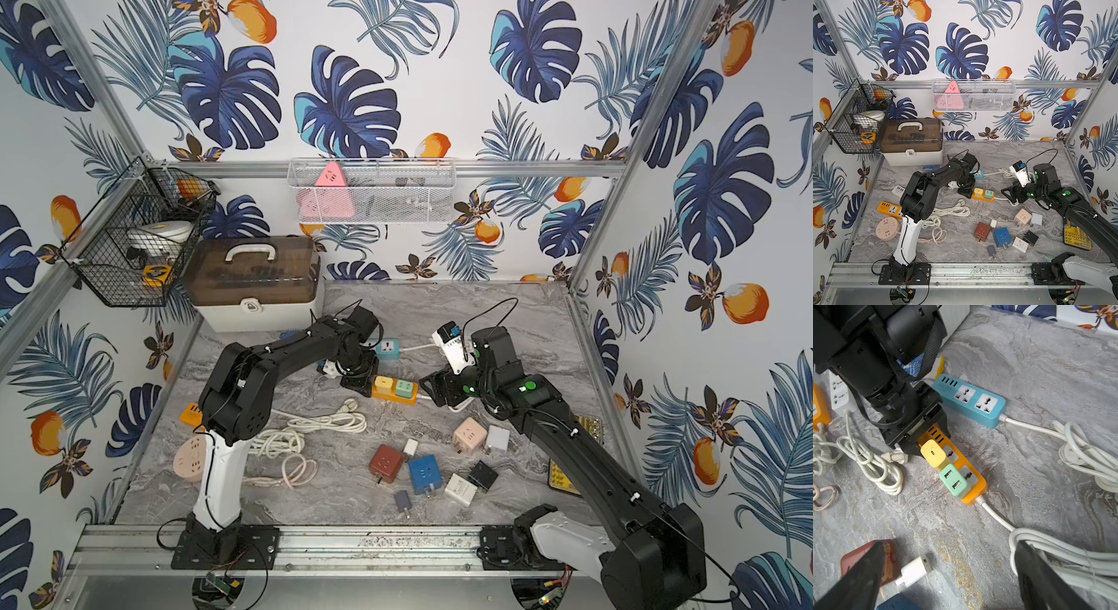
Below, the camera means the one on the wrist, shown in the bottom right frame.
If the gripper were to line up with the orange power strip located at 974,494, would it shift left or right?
That's right.

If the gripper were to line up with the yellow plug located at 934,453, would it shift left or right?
That's left.

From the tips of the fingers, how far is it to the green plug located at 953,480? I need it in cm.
approx 14.5 centimeters

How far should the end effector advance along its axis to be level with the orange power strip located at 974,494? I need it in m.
Approximately 0.148 meters.

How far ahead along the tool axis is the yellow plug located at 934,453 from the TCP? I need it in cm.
16.7 centimeters or so.

